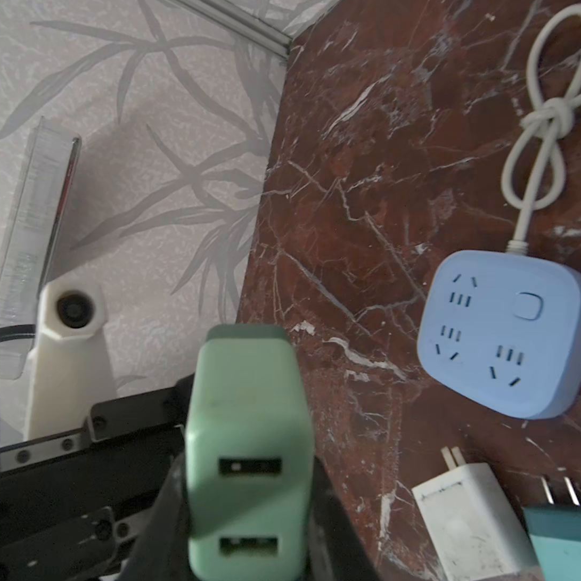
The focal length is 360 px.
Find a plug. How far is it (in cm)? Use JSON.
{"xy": [478, 537], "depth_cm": 23.1}
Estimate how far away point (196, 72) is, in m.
0.70
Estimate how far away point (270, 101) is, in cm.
76.7
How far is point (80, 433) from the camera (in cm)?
19.1
